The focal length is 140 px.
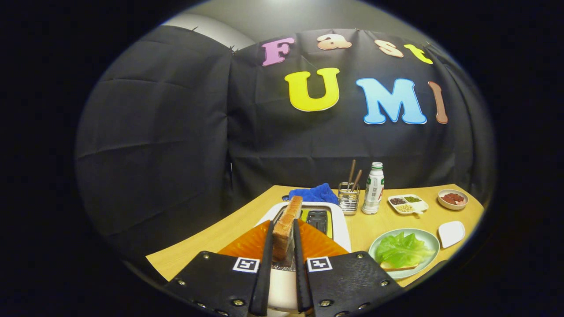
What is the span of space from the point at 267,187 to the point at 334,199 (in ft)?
1.652

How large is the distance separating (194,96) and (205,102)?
0.304ft

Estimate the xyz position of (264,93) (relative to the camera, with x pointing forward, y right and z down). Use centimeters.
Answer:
(76.4, -13.4, -48.8)

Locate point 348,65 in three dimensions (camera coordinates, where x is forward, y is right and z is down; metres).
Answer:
(0.552, 0.342, -0.620)

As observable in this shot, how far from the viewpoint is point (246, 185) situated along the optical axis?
0.932 metres

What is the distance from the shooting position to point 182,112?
0.576 meters

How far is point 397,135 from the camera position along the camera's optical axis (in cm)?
53.3

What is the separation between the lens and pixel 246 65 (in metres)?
0.767

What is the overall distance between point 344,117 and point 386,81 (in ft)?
1.181

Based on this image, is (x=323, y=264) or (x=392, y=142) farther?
(x=392, y=142)

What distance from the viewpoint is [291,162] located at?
2.582ft

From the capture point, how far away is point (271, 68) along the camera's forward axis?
722 millimetres

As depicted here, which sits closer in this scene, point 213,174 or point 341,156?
point 341,156

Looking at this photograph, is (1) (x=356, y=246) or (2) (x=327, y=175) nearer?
(1) (x=356, y=246)

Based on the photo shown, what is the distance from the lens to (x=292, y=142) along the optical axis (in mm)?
762

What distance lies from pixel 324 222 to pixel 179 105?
0.853 m

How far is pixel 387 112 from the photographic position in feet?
1.739

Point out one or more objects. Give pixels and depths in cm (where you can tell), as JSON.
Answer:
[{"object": "bread slice", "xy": [286, 226], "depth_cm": 12.3}, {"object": "plated bread", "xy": [398, 266]}, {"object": "leafy greens", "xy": [403, 248]}, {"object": "toaster", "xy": [341, 220], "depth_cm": 17.3}]
